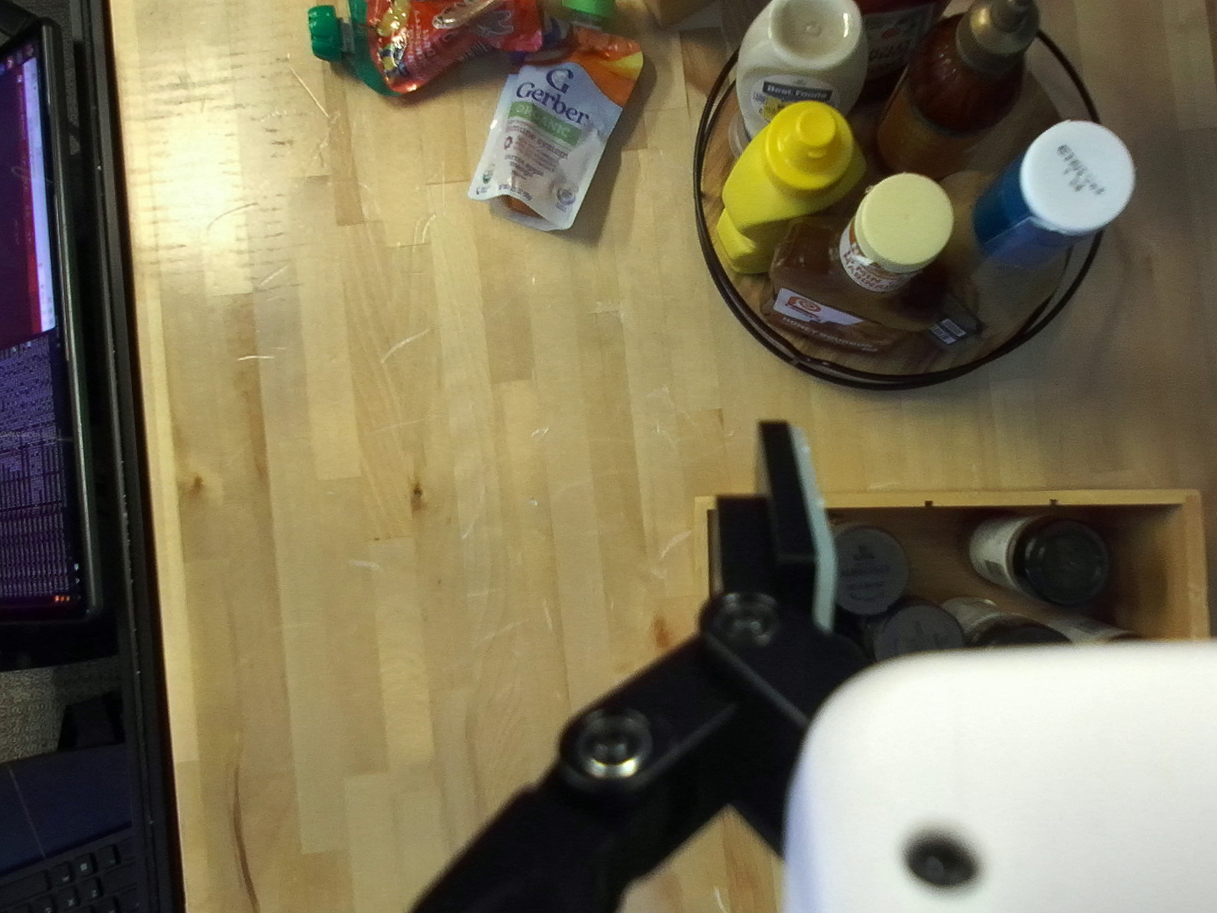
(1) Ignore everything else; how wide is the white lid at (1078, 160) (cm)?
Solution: 4.2
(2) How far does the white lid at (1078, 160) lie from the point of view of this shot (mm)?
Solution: 320
